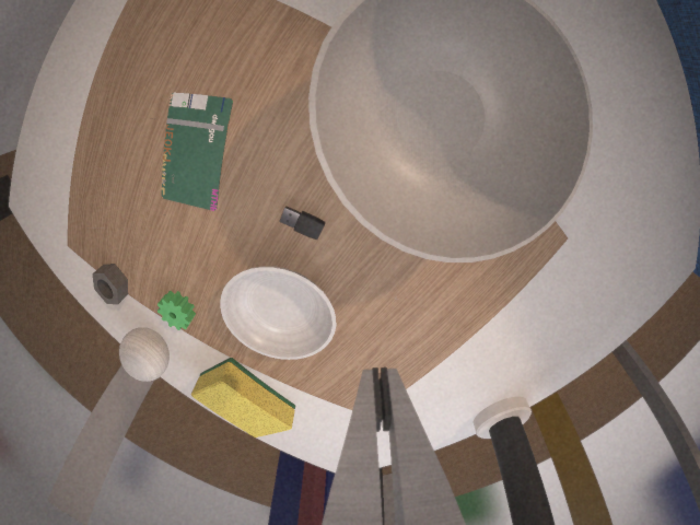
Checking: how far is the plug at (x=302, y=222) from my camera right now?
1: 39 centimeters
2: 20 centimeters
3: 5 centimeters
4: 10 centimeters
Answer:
2
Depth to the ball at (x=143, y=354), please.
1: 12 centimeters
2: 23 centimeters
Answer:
2
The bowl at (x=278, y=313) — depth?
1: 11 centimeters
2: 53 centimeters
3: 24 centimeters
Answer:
3
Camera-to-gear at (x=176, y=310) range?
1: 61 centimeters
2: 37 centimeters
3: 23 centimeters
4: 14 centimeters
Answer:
3
